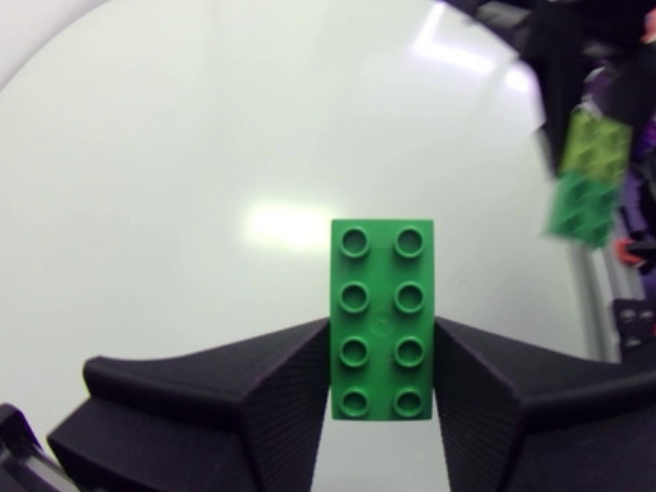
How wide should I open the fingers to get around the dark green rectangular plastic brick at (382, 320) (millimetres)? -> approx. 31 millimetres
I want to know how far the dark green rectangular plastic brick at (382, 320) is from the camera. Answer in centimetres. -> approx. 9.8 centimetres
